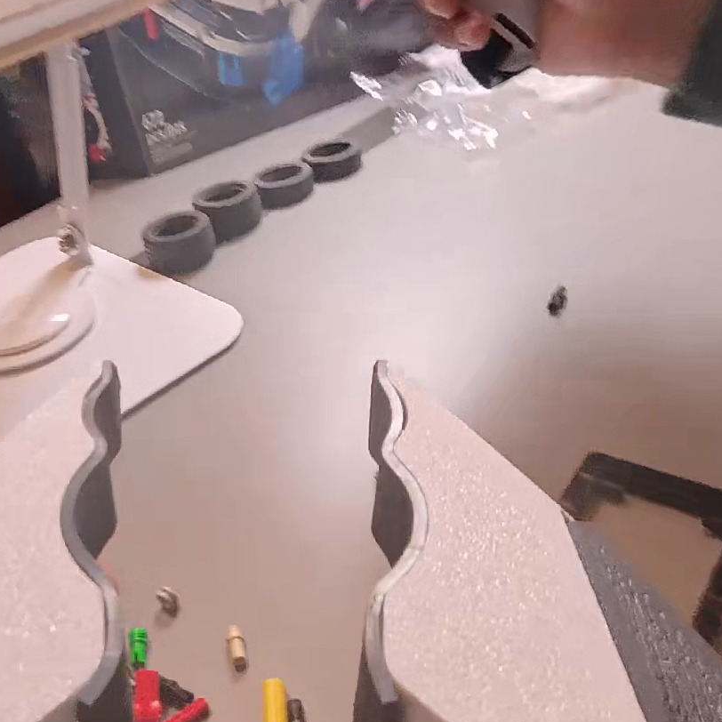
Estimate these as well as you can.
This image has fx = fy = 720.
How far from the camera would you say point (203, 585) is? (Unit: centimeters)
24.1 cm

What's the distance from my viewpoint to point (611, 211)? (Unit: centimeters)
43.5 cm

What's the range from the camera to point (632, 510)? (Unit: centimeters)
25.7 cm

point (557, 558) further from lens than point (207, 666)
No

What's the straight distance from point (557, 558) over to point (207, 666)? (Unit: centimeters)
16.2 cm

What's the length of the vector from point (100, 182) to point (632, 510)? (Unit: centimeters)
48.9 cm

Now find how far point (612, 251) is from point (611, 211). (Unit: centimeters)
4.5 cm

